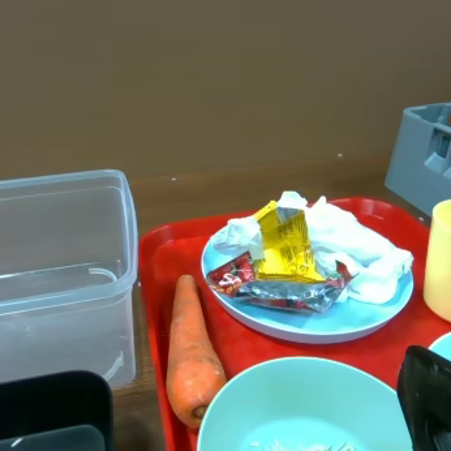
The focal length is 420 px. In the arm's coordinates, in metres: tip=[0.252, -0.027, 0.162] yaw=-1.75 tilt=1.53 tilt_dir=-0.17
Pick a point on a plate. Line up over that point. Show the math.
Plate: pixel (317, 326)
Going straight down, the gripper lands: below the image
Gap right in the image ≈ 0.086 m
Gap up in the image ≈ 0.179 m
Image right, in the arm's axes = (cos(yaw), sin(yaw)) = (cos(-1.75), sin(-1.75)) = (-0.178, -0.984)
Image up, in the arm's axes = (-sin(yaw), cos(yaw)) = (0.984, -0.178)
Move = gap right · image right + gap up · image up = 0.086 · (-0.178, -0.984) + 0.179 · (0.984, -0.178) = (0.161, -0.116) m
Target = tip + move = (0.252, -0.027) + (0.161, -0.116) = (0.413, -0.143) m
Length of the move = √(0.161² + (-0.116)²) = 0.198 m
Lined up before moving (within 0.02 m)? 0.198 ≥ 0.02, so no
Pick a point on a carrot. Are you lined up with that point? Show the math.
Carrot: pixel (193, 347)
Going straight down, the gripper lands: below the image
Gap right in the image ≈ -0.008 m
Gap up in the image ≈ 0.137 m
Image right, in the arm's axes = (cos(yaw), sin(yaw)) = (cos(-1.75), sin(-1.75)) = (-0.178, -0.984)
Image up, in the arm's axes = (-sin(yaw), cos(yaw)) = (0.984, -0.178)
Move = gap right · image right + gap up · image up = -0.008 · (-0.178, -0.984) + 0.137 · (0.984, -0.178) = (0.136, -0.017) m
Target = tip + move = (0.252, -0.027) + (0.136, -0.017) = (0.388, -0.044) m
Length of the move = √(0.136² + (-0.017)²) = 0.137 m
Lined up (within 0.02 m)? 0.137 ≥ 0.02, so no
